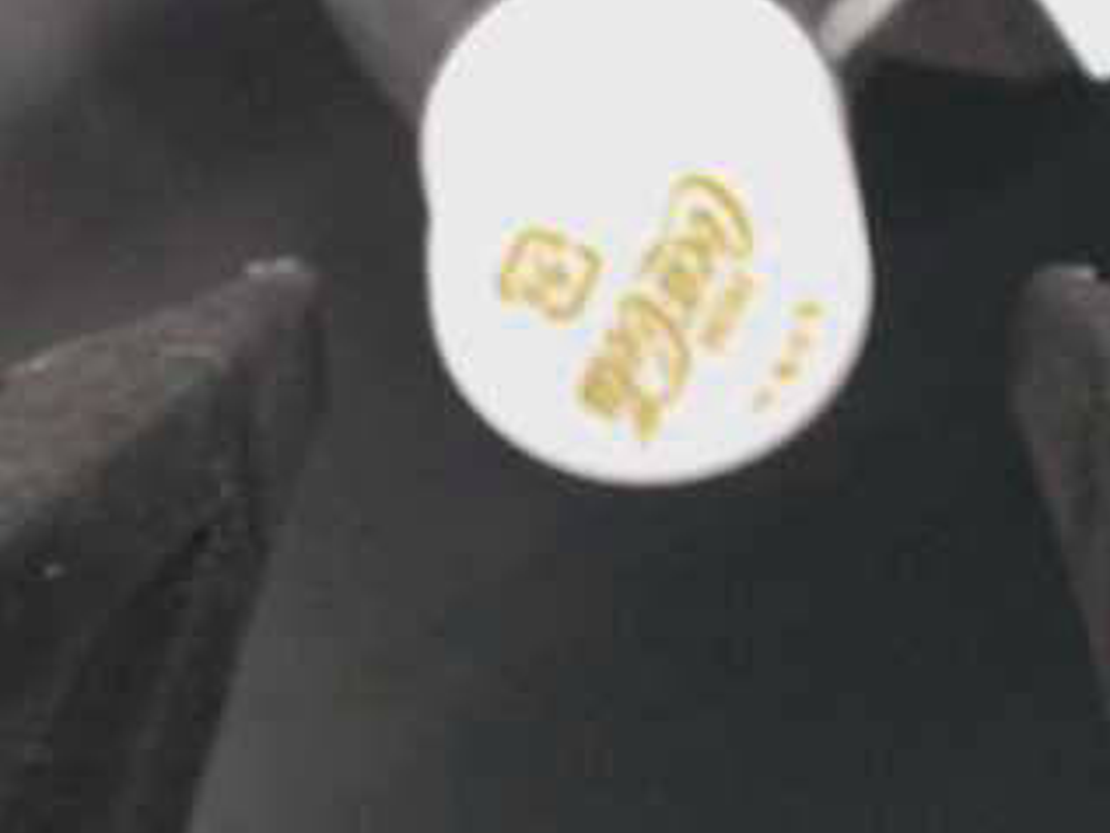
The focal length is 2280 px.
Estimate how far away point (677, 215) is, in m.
0.161
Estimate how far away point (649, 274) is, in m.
0.162
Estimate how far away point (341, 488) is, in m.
0.384
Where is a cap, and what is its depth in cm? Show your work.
Pixel: (642, 222)
Endpoints: (427, 228), (864, 212)
Size in pixels = √((864 - 427)² + (228 - 212)²) = 437 px
Actual size ≈ 3.2 cm
Depth = focal length · actual size / size in pixels = 2280 · 3.2 / 437 = 16.7 cm
